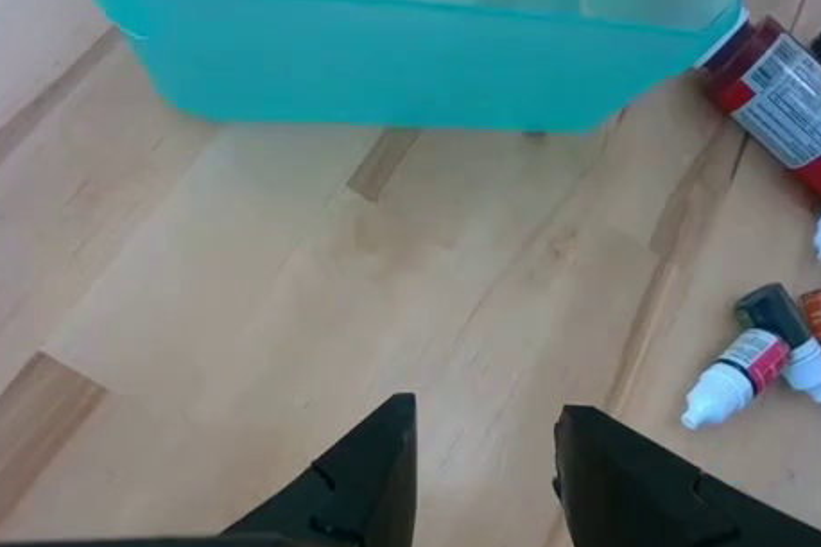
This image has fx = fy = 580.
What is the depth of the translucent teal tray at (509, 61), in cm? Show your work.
Actual span ≈ 16.9 cm
Edge pixels: (144, 61), (692, 61)
Apparent span = 692 − 144 = 548 px
Depth = focal length × actual span / apparent span = 580 × 16.9 / 548 = 17.9 cm
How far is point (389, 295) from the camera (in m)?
0.197
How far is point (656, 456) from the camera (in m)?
0.081
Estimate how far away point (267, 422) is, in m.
0.178
